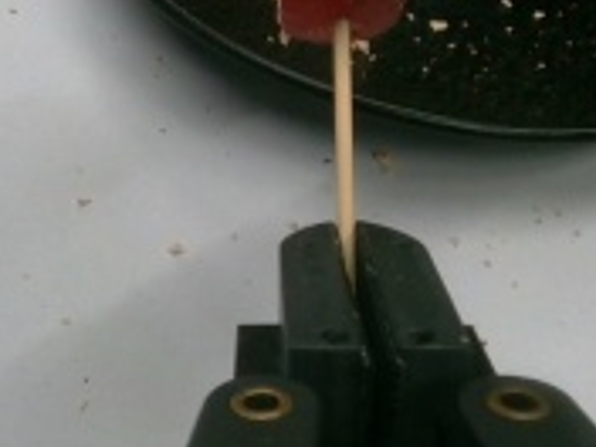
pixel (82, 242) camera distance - 6.1 inches.
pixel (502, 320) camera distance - 6.2 inches.
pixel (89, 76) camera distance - 7.3 inches.
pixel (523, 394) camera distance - 2.8 inches.
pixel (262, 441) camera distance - 2.5 inches.
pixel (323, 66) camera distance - 6.7 inches.
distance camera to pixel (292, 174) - 6.9 inches.
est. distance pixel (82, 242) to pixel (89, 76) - 2.0 inches.
